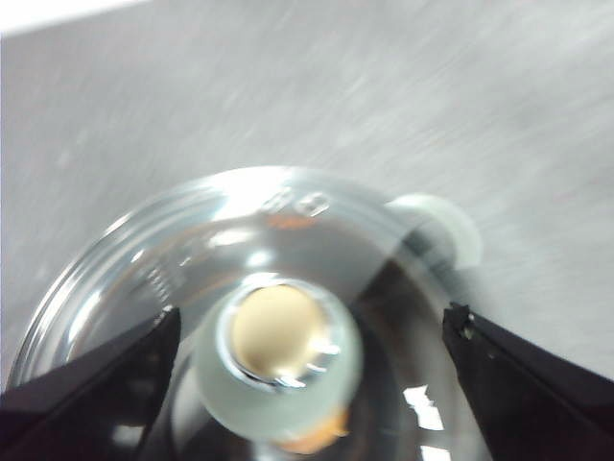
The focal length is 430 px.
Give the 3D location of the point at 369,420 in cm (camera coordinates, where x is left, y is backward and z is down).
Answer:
(-4.0, -31.2, 13.5)

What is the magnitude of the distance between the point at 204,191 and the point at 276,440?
0.16 meters

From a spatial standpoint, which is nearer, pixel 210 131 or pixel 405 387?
pixel 405 387

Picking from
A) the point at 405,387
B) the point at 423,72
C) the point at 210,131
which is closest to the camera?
the point at 405,387

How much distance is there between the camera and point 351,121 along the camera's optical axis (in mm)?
522

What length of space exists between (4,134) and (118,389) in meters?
0.48

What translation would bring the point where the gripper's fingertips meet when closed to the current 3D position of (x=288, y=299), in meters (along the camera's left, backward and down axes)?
(0.011, -0.048, 0.001)

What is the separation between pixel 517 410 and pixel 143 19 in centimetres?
64.7

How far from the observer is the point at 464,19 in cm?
66.5

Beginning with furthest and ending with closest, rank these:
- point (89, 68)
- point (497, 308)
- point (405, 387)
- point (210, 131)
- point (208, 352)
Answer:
point (89, 68), point (210, 131), point (497, 308), point (405, 387), point (208, 352)

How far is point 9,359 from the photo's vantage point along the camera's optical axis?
33.9 cm

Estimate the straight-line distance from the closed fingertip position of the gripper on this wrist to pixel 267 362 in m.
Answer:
0.05

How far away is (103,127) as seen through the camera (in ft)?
1.56

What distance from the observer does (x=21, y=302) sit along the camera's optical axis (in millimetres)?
363

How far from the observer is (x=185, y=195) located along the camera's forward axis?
274 millimetres

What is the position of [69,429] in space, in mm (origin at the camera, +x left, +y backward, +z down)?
(44, -79, 36)

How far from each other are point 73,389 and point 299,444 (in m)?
0.12

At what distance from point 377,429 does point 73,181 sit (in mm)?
363

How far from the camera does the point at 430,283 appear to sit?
0.893 ft

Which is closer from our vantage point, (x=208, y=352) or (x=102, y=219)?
(x=208, y=352)

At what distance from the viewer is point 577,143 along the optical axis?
0.54 meters

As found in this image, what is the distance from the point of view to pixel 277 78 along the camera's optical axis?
0.55 meters

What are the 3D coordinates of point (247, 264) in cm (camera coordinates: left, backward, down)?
(4.7, -30.3, 2.3)

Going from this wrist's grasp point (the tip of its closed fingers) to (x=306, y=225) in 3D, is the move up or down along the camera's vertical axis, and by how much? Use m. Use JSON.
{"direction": "up", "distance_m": 0.031}

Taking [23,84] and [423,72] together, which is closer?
[23,84]

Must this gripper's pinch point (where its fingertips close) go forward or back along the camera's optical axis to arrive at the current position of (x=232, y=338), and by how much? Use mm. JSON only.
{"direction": "forward", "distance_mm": 38}

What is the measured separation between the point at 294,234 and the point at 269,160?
0.20 meters
